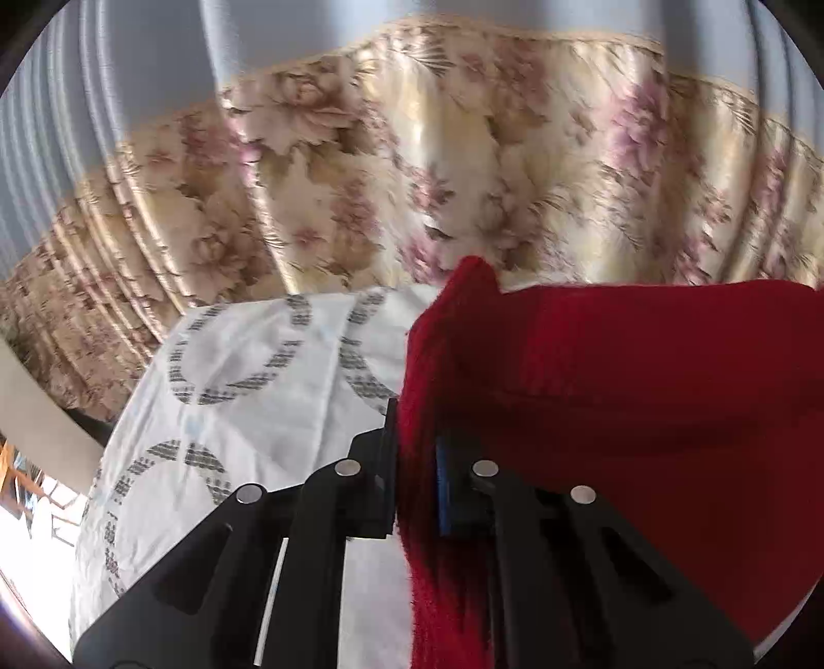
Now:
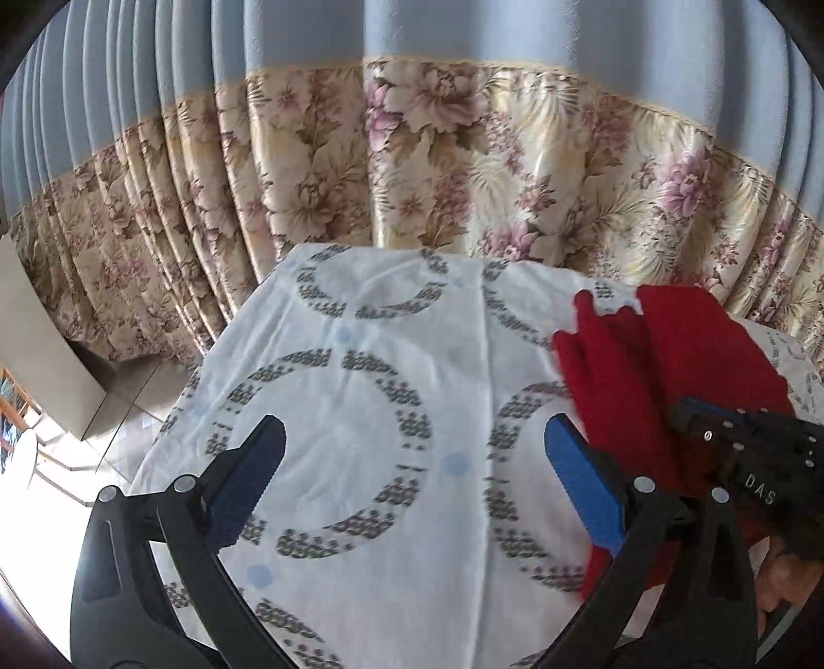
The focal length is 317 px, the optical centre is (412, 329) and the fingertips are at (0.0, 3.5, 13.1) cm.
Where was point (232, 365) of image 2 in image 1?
[119, 455]
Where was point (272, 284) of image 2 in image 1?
[155, 363]
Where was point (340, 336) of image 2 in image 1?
[187, 426]
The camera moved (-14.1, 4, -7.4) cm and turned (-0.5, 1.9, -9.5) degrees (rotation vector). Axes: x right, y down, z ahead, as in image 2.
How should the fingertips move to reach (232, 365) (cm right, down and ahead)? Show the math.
In image 1: (119, 455)
Lens distortion: too large to triangulate
Depth by eye ≈ 25.0 cm
Right of the camera ≈ -16.2 cm
Down from the camera ≈ 3.2 cm
Offset = (right, down, depth) - fingertips = (-16.2, 3.2, 25.0) - (0.0, 3.5, 13.1) = (-16.2, -0.3, 11.9) cm
Between the fingers? no
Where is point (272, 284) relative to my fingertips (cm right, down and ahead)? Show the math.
In image 1: (155, 363)
Lens distortion: too large to triangulate
Depth by eye ≈ 33.1 cm
Right of the camera ≈ -15.9 cm
Down from the camera ≈ -5.1 cm
Offset = (right, down, depth) - fingertips = (-15.9, -5.1, 33.1) - (0.0, 3.5, 13.1) = (-15.9, -8.6, 20.0) cm
Between the fingers? no
